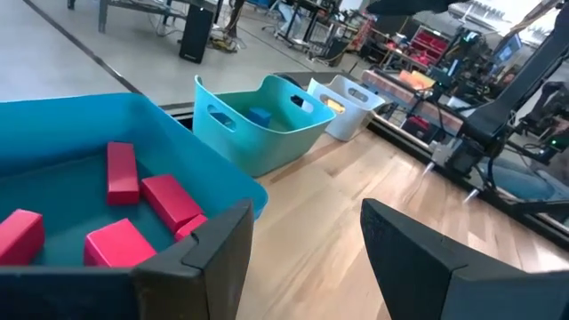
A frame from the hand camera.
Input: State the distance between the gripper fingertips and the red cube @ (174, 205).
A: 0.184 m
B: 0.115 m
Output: A
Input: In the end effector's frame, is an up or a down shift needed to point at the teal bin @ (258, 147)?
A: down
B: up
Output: A
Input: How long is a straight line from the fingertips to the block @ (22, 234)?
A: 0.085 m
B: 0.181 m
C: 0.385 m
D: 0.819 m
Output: B
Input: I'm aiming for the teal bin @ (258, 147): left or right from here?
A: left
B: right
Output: A
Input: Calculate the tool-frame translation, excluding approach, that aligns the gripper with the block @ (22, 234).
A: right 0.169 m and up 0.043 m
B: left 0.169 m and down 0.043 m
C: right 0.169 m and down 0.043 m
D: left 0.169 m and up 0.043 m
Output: B
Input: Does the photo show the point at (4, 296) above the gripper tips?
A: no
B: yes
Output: A
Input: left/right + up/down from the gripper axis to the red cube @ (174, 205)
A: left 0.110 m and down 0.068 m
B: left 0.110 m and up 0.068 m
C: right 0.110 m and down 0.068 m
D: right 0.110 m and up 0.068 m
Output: A
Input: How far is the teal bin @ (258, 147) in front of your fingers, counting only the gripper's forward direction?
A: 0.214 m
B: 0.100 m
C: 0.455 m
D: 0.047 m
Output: A
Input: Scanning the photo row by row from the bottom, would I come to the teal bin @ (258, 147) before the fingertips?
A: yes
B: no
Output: B
